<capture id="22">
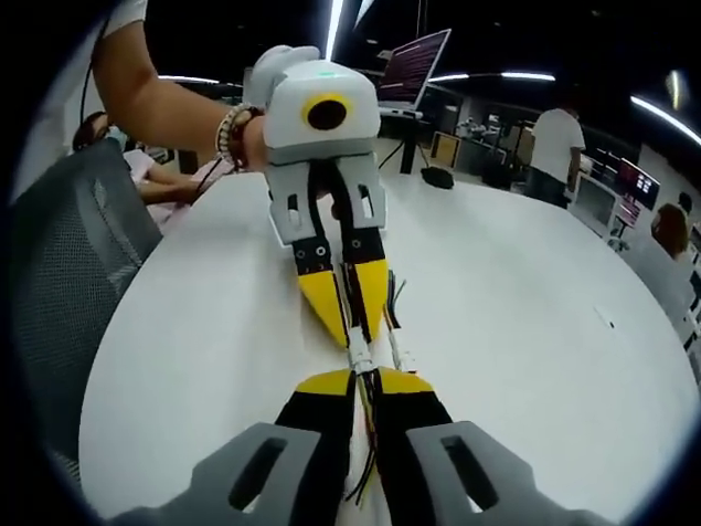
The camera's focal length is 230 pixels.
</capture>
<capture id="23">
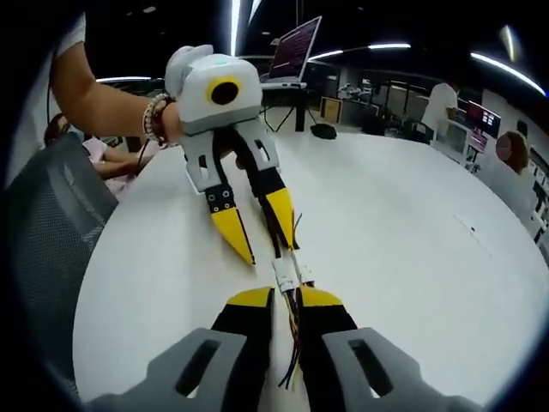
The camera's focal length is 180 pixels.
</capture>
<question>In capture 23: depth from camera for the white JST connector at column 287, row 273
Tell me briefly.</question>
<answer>Somewhere near 5.6 inches.</answer>
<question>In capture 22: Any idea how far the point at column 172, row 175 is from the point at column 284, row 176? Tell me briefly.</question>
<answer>Approximately 33.8 inches.</answer>
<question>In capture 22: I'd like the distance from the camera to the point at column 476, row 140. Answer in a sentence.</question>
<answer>I'd estimate 163.8 inches.</answer>
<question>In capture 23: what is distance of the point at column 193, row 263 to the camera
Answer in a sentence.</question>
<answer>That's 5.9 inches.</answer>
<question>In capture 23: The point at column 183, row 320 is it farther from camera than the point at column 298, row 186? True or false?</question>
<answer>false</answer>
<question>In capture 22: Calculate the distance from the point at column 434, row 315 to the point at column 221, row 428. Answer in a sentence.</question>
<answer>My estimate is 6.8 inches.</answer>
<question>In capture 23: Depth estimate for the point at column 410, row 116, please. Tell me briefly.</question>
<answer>Somewhere near 134.8 inches.</answer>
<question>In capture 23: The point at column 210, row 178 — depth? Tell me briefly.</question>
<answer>About 5.6 inches from the camera.</answer>
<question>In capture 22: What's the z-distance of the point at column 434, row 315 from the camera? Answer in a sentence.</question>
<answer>It's about 6.9 inches away.</answer>
